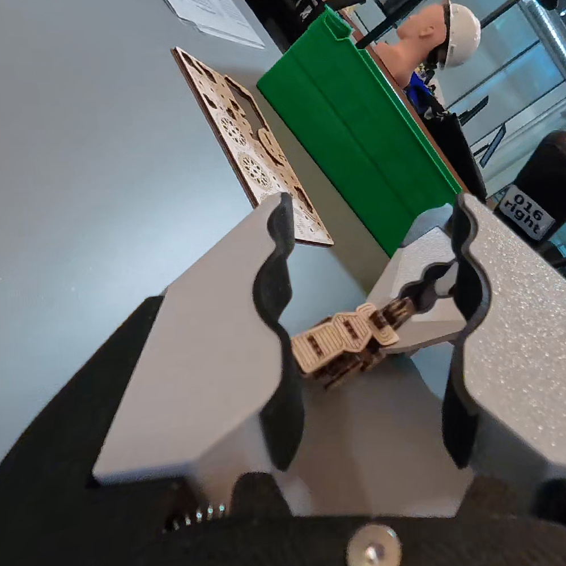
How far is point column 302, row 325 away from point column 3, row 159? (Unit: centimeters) 15.5 centimeters
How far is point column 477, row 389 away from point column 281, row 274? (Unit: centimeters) 5.1 centimeters
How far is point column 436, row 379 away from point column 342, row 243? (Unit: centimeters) 14.9 centimeters
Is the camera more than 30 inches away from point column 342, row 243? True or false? false
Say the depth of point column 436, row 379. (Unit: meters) 0.397 meters
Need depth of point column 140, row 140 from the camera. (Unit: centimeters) 24.6 centimeters
